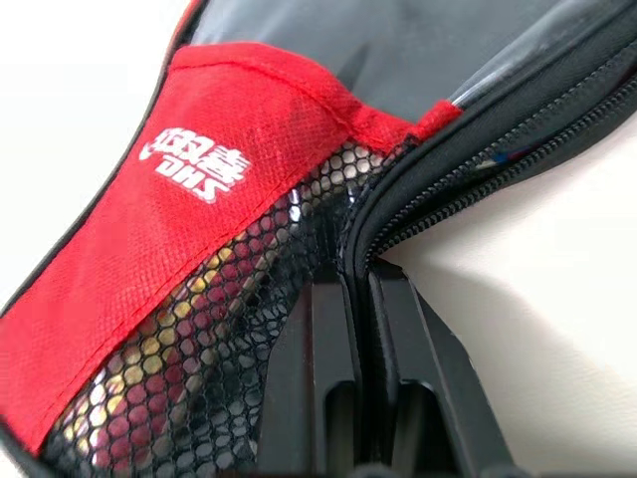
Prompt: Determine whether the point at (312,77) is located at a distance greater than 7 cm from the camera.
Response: Yes

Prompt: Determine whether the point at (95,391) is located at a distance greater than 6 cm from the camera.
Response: Yes

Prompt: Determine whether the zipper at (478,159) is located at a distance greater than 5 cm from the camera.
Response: Yes

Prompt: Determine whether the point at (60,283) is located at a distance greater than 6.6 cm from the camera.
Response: Yes

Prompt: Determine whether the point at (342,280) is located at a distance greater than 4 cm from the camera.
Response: Yes

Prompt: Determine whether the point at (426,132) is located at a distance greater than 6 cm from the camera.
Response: Yes

